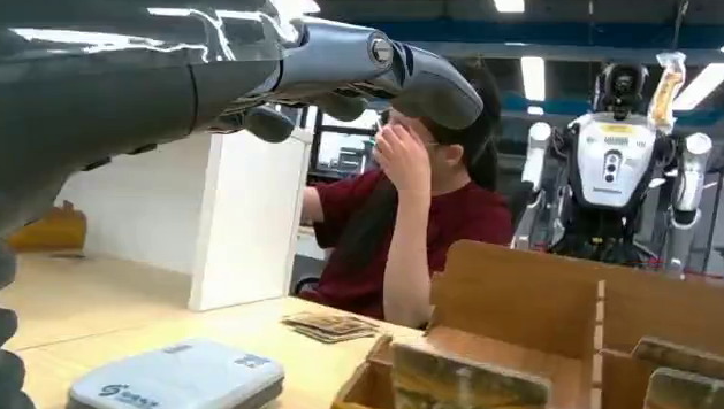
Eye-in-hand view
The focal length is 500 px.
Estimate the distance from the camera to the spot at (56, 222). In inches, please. 32.5
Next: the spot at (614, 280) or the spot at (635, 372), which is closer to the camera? spot at (635, 372)
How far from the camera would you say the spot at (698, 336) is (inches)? 10.7
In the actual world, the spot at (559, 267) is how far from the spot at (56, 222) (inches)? 32.4
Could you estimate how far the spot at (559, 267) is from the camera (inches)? 11.8
